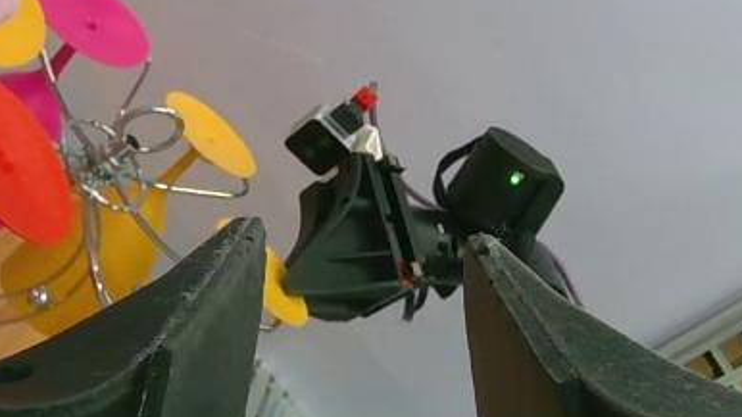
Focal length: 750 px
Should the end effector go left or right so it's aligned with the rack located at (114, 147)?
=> Left.
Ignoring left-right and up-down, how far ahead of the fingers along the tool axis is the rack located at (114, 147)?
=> 16.0 centimetres.
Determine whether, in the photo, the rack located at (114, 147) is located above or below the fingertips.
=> Above.
